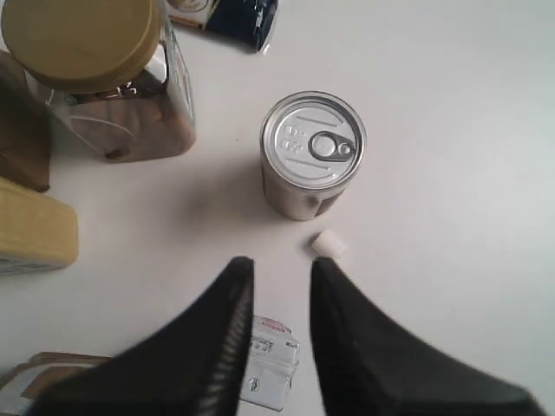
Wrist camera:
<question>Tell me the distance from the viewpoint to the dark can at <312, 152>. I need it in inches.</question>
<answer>11.5 inches or so.</answer>
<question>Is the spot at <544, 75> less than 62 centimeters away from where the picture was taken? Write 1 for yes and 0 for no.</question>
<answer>1</answer>
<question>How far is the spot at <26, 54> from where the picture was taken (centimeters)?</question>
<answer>About 26.1 centimeters.</answer>
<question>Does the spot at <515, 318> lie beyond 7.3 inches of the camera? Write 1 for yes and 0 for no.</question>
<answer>1</answer>
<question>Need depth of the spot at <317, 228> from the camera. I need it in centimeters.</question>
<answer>Maybe 40.2 centimeters.</answer>
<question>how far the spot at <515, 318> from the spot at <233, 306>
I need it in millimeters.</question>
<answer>Best guess: 383 millimeters.</answer>
